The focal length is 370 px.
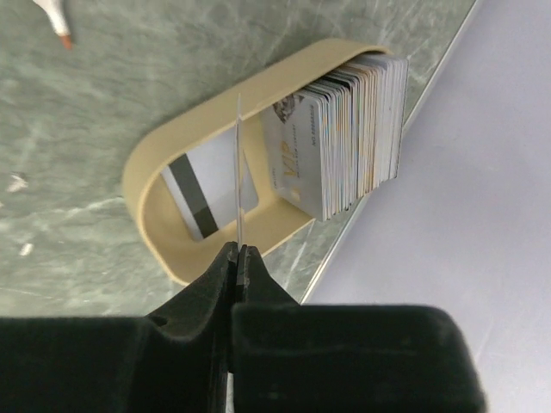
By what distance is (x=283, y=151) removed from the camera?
246 millimetres

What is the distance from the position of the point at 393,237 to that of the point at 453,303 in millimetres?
84

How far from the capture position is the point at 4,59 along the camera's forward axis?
155mm

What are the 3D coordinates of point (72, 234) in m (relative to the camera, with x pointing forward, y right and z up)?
(0.213, -0.119, -0.016)

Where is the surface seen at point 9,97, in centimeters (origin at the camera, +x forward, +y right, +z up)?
(16.3, -12.2, 5.0)

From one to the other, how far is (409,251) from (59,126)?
32.4 centimetres

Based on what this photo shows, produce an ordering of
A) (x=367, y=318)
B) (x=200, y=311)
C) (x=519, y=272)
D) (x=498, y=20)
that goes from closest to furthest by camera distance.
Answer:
(x=367, y=318) < (x=200, y=311) < (x=519, y=272) < (x=498, y=20)

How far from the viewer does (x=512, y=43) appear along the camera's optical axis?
1.130ft

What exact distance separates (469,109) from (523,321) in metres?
0.192

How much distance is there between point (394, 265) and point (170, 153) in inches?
11.06

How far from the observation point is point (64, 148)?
0.187m

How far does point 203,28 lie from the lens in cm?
20.0

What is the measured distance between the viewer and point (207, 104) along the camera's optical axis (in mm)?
213

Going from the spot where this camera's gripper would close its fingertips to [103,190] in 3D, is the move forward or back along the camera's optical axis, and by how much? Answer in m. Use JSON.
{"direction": "forward", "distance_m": 0.062}

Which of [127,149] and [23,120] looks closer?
[23,120]

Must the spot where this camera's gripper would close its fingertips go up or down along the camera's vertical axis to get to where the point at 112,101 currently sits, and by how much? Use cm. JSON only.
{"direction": "up", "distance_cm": 7.3}

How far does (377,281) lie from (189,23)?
12.17 inches

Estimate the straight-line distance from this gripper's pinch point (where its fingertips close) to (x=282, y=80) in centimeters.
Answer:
11.0

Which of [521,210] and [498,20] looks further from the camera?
[498,20]

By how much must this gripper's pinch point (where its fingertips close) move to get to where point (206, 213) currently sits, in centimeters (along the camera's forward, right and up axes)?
(10.7, -3.5, 1.3)

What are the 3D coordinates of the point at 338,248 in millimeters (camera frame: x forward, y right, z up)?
(409, 68, -45)

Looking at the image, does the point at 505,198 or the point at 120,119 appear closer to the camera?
the point at 120,119

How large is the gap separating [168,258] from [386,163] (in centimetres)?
16.0

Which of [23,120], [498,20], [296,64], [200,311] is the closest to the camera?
[200,311]

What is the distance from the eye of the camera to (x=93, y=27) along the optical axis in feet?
0.555

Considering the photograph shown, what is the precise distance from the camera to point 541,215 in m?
0.310

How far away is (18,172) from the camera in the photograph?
180mm
